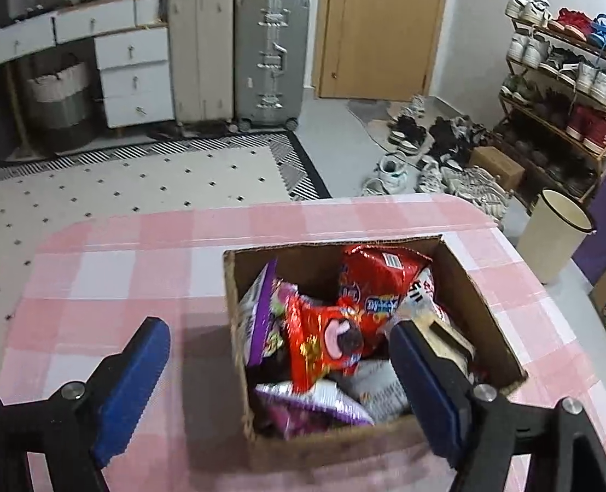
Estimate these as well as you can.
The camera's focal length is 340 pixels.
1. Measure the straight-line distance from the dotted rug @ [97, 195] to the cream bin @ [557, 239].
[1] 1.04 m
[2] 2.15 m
2
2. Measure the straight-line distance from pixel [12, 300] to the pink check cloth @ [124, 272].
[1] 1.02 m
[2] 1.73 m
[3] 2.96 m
1
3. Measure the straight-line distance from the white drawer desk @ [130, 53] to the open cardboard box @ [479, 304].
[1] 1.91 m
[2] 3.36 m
1
